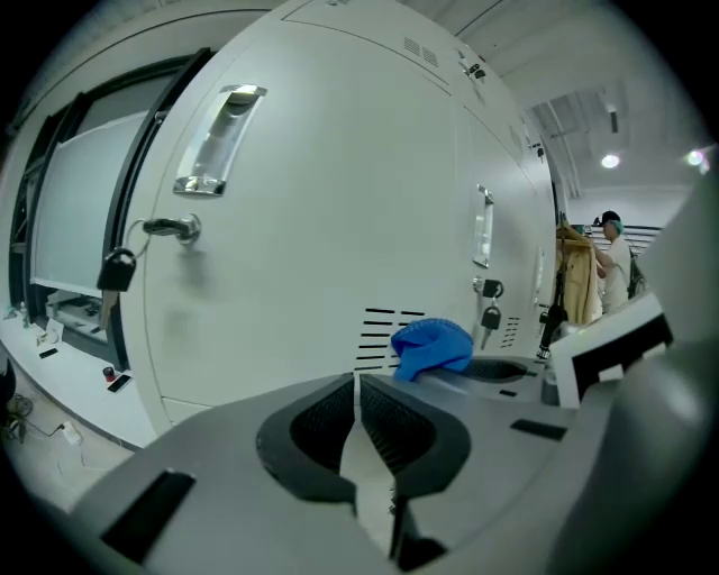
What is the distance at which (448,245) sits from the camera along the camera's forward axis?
0.535ft

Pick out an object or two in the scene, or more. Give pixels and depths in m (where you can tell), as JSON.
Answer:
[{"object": "cloth", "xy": [431, 344], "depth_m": 0.123}, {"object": "person", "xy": [613, 262]}, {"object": "padlock", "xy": [116, 271]}, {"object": "handle", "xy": [219, 140]}]

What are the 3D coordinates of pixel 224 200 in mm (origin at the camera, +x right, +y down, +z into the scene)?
(-89, -60, 88)

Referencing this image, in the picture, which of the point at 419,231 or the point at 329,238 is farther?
the point at 419,231

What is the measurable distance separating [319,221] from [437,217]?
116mm

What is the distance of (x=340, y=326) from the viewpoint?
13.2 cm

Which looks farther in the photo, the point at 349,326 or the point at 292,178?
the point at 349,326

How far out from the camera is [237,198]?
9.1cm

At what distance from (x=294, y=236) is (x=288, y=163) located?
0.055 metres

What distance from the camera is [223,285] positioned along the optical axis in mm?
96

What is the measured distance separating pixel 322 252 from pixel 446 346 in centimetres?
11.7

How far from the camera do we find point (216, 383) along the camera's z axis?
99mm

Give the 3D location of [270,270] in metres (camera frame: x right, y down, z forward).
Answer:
(-0.059, -0.013, 0.107)

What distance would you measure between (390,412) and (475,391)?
5.3 centimetres

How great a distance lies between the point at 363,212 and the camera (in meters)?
0.125

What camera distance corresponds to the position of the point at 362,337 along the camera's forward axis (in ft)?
0.459

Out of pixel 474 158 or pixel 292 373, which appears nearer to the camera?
pixel 292 373

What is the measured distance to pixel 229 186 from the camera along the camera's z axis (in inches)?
3.46
